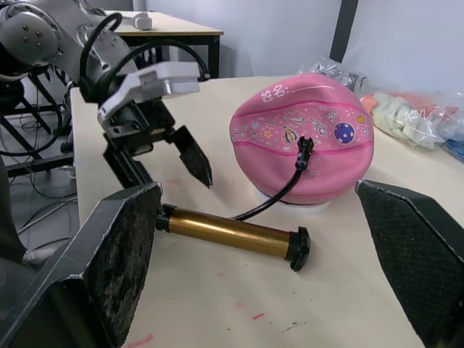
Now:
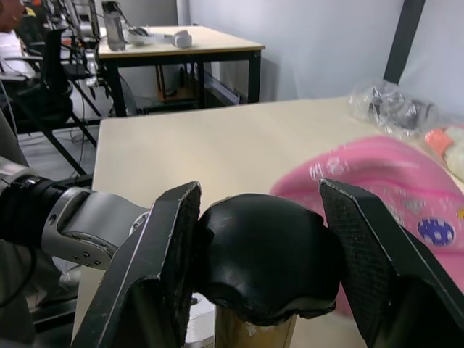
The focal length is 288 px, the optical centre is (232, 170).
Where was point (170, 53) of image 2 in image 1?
[129, 34]
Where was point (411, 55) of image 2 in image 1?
[349, 40]
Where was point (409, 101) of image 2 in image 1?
[347, 74]
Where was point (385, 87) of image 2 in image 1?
[328, 63]
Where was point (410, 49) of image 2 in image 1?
[349, 35]
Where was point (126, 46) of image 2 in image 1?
hidden
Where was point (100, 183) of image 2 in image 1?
[79, 135]
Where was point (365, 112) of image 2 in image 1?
hidden
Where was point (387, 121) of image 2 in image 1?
hidden
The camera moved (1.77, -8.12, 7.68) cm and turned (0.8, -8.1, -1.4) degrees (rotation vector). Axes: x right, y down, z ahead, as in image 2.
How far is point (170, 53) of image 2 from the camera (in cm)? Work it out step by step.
Match in image 1: (129, 34)
Lens distortion: small
Corrected for the turn = (129, 34) rotated by (-0.8, 8.1, 1.4) degrees = (177, 42)
Disparity in y = 42 - 53 = -11 px
Pixels from centre = 42 - 170 = -128 px
Depth = (focal length × move down - pixels from centre × move ahead) / disparity = (288 × (-8.12) - (-128) × 7.68) / (-11) = (-2338.56 - (-983.04)) / (-11) = -1355.52 / (-11) = 123.2 cm
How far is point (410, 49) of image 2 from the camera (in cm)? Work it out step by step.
Match in image 1: (349, 35)
Lens distortion: small
Corrected for the turn = (349, 35) rotated by (-0.8, 8.1, 1.4) degrees = (402, 34)
Disparity in y = 34 - 49 = -15 px
Pixels from centre = 34 - 170 = -136 px
Depth = (focal length × move down - pixels from centre × move ahead) / disparity = (288 × (-8.12) - (-136) × 7.68) / (-15) = (-2338.56 - (-1044.48)) / (-15) = -1294.08 / (-15) = 86.3 cm
